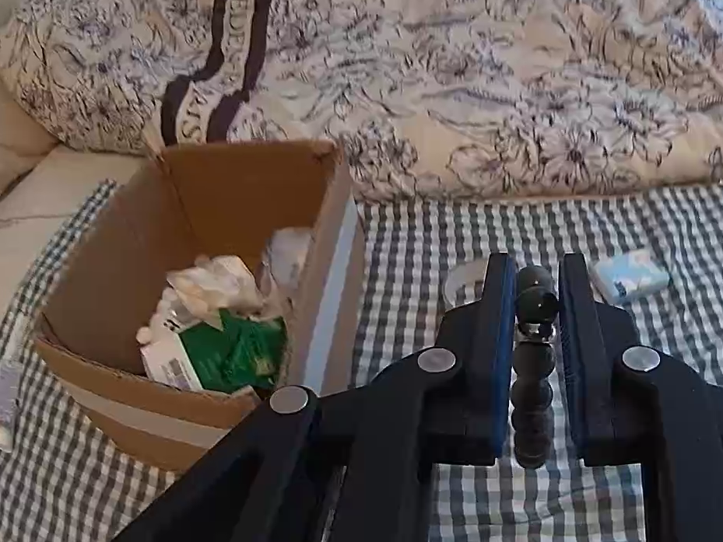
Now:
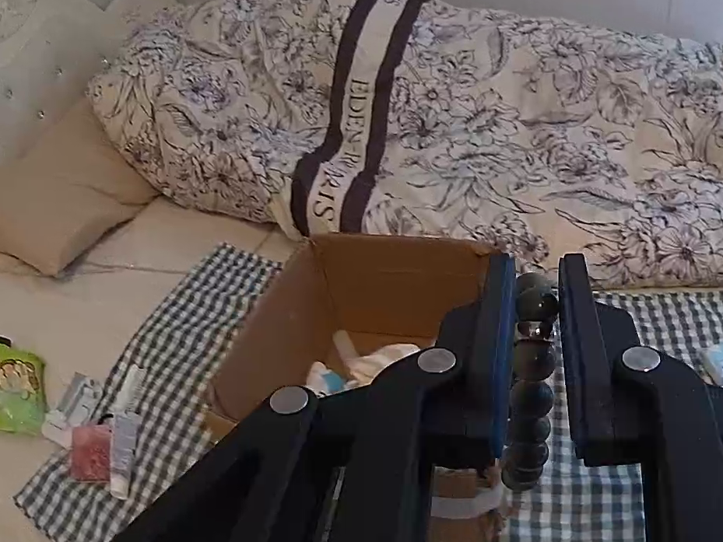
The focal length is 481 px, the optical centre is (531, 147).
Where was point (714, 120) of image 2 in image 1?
[613, 15]
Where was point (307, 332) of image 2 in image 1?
[158, 252]
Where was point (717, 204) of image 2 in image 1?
[612, 101]
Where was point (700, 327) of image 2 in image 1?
[592, 238]
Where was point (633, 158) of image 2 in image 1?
[521, 56]
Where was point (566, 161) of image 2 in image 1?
[445, 62]
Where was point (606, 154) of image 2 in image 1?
[491, 53]
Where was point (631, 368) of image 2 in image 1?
on the gripper
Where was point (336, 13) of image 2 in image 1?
out of view
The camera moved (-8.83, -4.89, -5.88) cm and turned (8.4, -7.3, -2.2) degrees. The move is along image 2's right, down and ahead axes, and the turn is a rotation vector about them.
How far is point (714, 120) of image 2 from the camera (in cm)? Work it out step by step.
In image 1: (613, 15)
Lens distortion: too large to triangulate
Depth ≈ 80.6 cm
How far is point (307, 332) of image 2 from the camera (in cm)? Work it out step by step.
In image 1: (158, 252)
Lens distortion: too large to triangulate
Depth ≈ 45.4 cm
